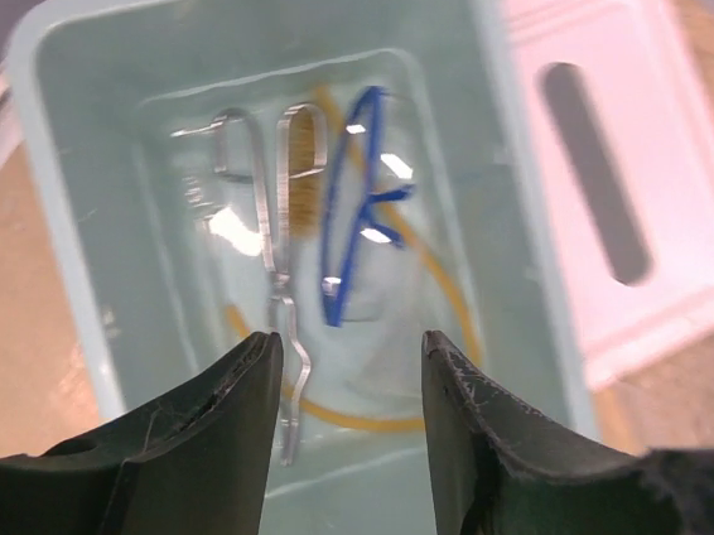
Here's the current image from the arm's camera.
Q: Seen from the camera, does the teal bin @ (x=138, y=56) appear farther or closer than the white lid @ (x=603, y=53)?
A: closer
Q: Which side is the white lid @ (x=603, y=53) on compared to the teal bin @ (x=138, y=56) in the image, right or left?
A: right
